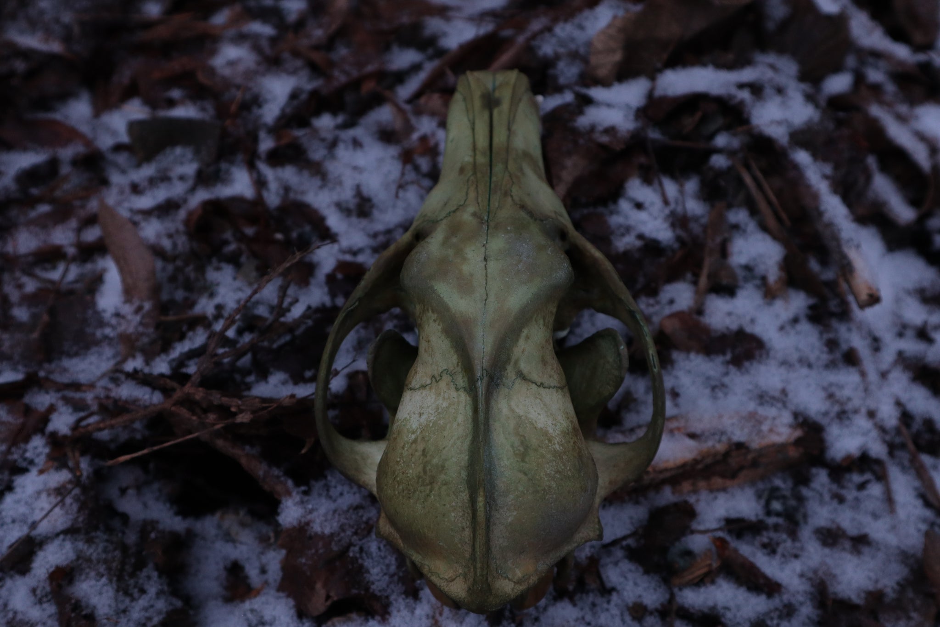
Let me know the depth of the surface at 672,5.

about 36.3 cm

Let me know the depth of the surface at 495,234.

about 25.4 cm

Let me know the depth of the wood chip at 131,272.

about 34.7 cm

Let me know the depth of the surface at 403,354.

about 27.4 cm

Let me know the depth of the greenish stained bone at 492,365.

about 23.6 cm

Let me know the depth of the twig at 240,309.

about 28.6 cm

